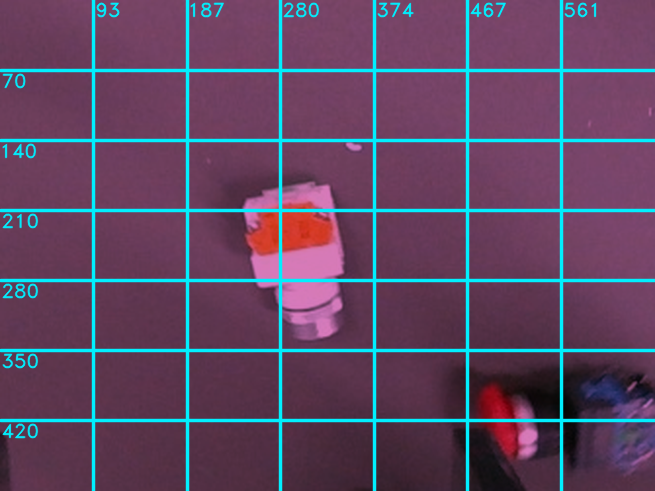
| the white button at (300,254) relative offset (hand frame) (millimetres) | 18 to the right, then 24 up, then 153 forward |
